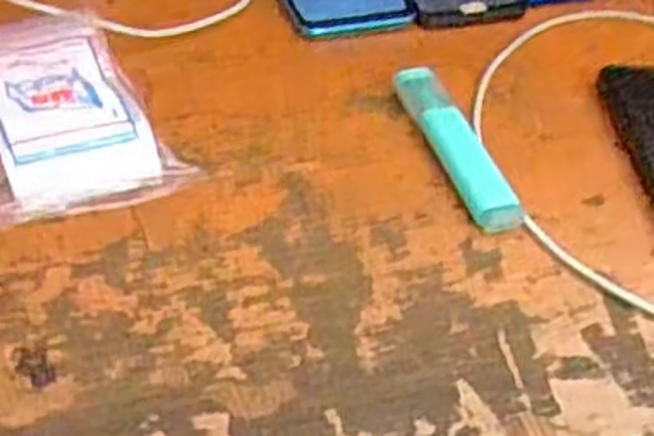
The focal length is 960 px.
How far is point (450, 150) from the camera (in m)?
0.495
